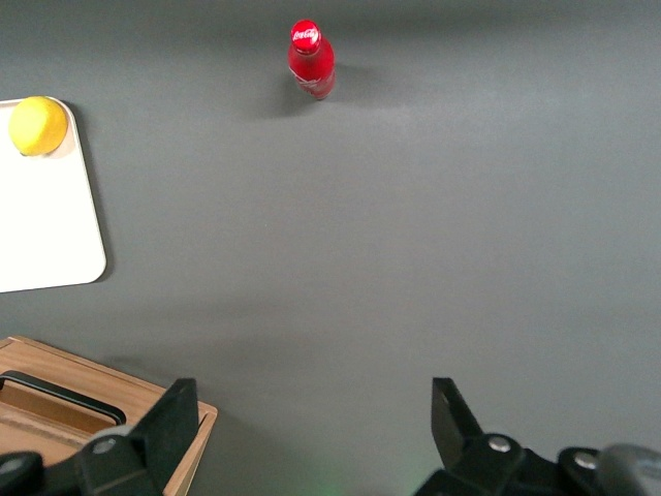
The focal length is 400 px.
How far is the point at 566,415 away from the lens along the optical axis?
637 mm

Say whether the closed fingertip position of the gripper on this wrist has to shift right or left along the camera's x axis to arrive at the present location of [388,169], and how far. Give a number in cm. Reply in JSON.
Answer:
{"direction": "right", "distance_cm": 8.6}

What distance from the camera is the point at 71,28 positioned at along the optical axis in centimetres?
53.0

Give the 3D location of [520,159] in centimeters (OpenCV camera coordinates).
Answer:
(26.3, -12.7, 56.3)

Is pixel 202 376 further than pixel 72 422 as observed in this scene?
Yes

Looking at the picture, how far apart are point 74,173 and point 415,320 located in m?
0.542

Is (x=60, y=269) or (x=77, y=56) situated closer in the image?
(x=77, y=56)

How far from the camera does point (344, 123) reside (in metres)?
0.554

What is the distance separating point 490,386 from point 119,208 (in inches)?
24.65

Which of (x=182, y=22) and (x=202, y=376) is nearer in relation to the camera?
(x=182, y=22)

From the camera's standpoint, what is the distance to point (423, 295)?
59.9 centimetres

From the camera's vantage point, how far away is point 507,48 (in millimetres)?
537

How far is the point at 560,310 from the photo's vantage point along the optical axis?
1.981ft

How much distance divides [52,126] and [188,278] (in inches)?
10.55

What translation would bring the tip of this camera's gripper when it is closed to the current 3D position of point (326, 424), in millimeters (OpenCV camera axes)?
(-4, 229, 482)

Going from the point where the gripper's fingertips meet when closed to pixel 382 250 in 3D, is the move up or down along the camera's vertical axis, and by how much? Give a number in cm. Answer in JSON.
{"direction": "up", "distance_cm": 5.0}

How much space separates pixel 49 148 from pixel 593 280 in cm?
80.3

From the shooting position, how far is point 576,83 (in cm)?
54.5

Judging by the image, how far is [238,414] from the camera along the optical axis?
2.073 ft

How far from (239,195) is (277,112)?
12.9 centimetres

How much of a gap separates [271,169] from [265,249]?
115 millimetres

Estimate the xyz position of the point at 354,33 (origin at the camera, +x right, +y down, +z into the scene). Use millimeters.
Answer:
(26, -290, 533)

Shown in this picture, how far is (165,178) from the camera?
1.861 feet

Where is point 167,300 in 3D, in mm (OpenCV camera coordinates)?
(-252, 78, 597)

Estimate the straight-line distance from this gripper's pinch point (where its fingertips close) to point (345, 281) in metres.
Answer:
0.440
